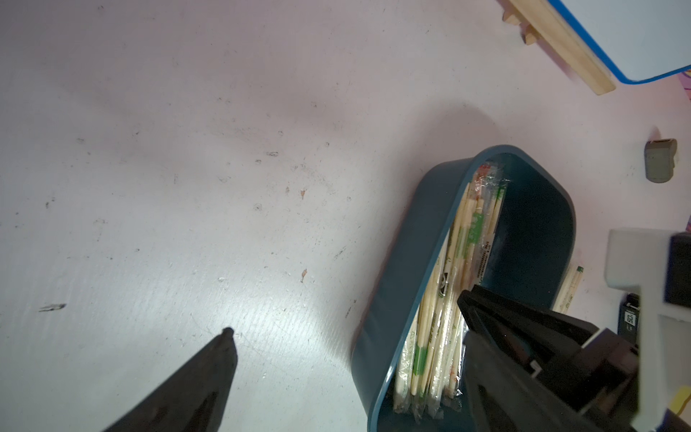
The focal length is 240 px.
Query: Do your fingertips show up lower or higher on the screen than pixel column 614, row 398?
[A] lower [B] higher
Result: B
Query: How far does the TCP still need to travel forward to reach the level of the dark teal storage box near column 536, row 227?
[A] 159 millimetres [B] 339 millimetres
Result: A
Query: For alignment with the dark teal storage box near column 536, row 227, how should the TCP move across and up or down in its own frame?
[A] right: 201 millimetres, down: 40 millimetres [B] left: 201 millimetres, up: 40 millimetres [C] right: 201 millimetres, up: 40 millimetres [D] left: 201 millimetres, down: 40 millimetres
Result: A
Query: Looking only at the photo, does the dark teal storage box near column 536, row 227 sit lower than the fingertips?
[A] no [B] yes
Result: A
